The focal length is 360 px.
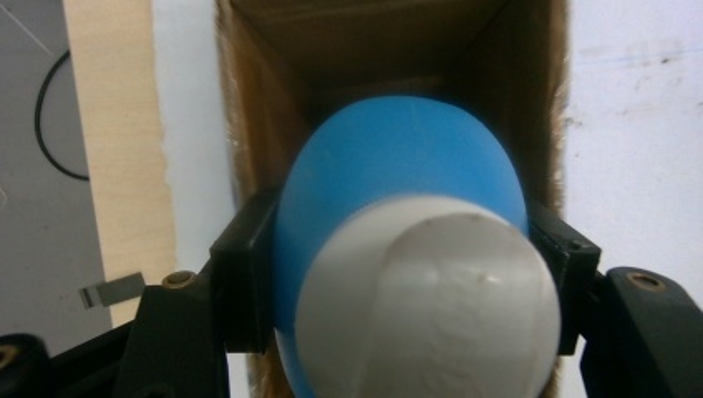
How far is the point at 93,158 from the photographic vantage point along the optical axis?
0.31 m

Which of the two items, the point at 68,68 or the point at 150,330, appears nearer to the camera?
the point at 150,330

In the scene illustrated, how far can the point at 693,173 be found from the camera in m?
0.25

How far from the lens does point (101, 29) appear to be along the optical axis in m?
0.30

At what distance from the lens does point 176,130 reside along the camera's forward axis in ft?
0.95

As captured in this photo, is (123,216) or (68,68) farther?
(68,68)

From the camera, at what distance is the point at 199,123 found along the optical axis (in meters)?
0.28

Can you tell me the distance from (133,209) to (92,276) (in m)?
0.98

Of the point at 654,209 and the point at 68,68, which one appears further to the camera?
the point at 68,68

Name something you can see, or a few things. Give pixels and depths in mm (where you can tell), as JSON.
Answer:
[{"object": "white cap", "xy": [431, 305], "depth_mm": 55}, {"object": "blue bottle", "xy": [398, 176]}, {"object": "box", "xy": [269, 100], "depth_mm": 144}]

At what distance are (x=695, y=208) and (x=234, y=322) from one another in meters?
0.33

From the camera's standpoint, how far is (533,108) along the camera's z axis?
0.12 metres

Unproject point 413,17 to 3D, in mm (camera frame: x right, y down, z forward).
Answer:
(23, -67, 133)

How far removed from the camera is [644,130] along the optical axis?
254 millimetres

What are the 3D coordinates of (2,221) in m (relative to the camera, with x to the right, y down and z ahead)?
(-1.044, 0.066, 1.069)

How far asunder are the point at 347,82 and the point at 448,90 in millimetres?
68

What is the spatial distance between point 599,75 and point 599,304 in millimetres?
245

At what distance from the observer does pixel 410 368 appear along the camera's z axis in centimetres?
5.5
